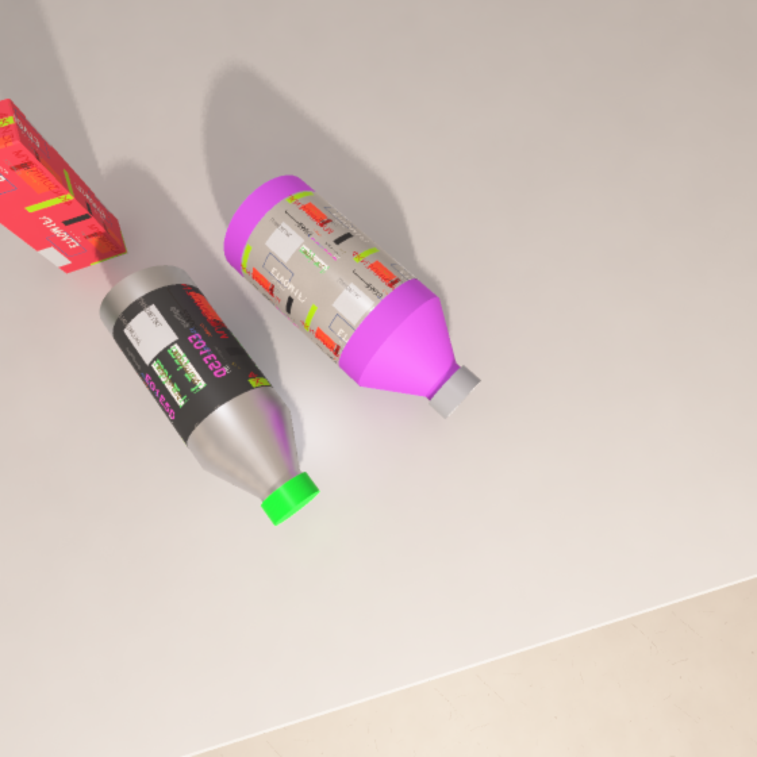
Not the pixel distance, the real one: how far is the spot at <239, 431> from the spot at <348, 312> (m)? 0.082
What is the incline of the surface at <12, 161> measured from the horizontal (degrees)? 90
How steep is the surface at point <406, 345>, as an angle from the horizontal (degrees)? 36
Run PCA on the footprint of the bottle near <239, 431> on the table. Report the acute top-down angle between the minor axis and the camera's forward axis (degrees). 52
